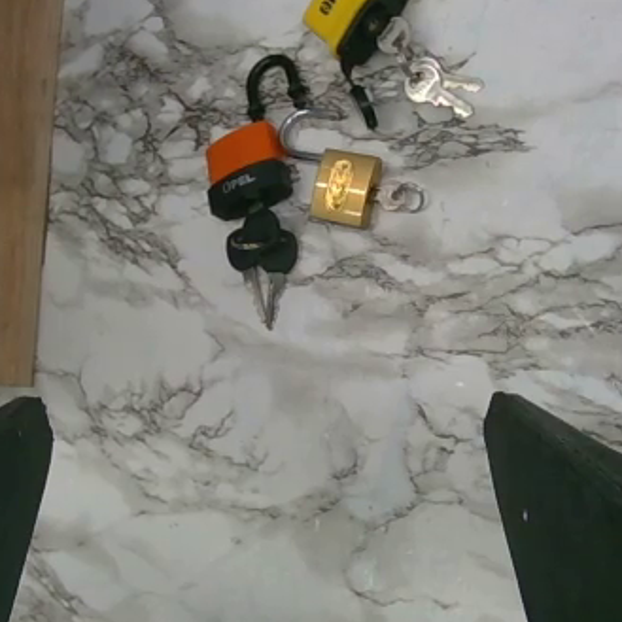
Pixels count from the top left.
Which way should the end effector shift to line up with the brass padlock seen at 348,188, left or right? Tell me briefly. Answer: Right for the brass padlock seen at 348,188.
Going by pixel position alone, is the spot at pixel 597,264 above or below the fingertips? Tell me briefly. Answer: The spot at pixel 597,264 appears above the fingertips in the picture.
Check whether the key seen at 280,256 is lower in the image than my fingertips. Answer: No.
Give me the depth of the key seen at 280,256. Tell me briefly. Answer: I'd estimate 400 millimeters.
